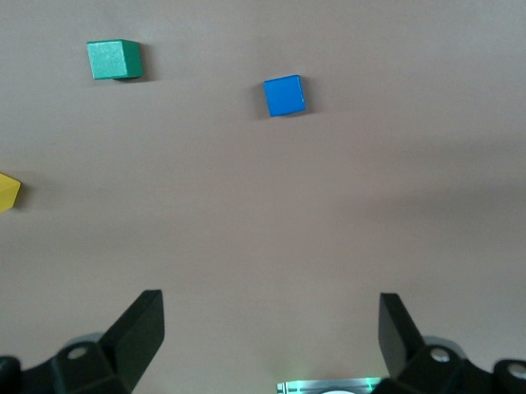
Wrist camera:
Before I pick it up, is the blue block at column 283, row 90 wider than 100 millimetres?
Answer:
No.
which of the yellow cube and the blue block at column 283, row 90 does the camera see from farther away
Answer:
That's the yellow cube.
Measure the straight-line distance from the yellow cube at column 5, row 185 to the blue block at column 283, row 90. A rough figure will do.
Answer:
Roughly 459 millimetres.
